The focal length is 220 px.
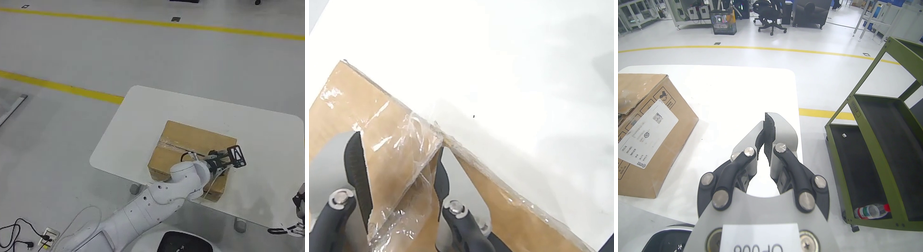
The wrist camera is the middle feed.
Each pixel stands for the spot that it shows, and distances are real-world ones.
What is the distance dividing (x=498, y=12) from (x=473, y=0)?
0.150 feet

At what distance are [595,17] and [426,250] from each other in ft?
1.064

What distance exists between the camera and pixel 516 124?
11.77 inches

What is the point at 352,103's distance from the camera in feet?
0.527

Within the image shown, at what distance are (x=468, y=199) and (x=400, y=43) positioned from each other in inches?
13.04

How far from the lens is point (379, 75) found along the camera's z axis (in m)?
0.362

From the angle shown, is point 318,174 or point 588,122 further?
point 588,122

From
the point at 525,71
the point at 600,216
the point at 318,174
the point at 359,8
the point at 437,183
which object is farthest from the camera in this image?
the point at 359,8

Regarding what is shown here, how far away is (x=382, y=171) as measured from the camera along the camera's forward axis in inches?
5.53

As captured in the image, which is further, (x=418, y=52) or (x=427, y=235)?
(x=418, y=52)

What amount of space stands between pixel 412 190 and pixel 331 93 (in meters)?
0.108

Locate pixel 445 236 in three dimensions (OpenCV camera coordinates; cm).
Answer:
(-0.5, 4.5, 8.7)

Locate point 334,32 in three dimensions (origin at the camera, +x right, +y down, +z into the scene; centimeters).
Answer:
(-24.4, -18.7, 40.7)

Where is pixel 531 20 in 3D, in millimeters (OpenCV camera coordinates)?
(87, -135, 327)

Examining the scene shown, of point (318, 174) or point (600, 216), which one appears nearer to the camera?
point (318, 174)

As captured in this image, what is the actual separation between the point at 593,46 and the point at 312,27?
5.202 ft

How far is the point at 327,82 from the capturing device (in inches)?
6.79

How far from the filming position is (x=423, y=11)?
1.215ft

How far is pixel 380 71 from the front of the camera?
1.192 feet

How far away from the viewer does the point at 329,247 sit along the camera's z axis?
61 mm

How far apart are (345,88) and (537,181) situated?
9.09 inches

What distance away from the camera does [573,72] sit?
30.0 centimetres

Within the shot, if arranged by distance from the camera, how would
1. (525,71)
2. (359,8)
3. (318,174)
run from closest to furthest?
1. (318,174)
2. (525,71)
3. (359,8)
